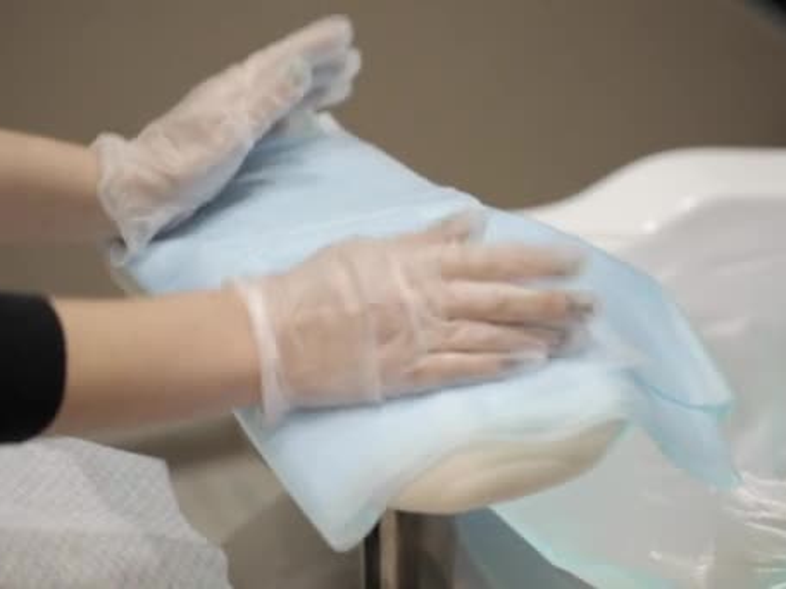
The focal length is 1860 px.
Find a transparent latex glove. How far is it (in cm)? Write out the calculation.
Location: (407, 317)
Edges: (259, 341), (590, 297)
Span in the image = √((590 - 259)² + (341 - 297)²) = 334 px
Real span ≈ 20.0 cm
Distance from the camera = focal length · real span / span in the image = 1860 · 20.0 / 334 = 111.4 cm
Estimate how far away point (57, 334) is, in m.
1.056
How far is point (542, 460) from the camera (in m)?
1.096
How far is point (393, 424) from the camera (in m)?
1.088
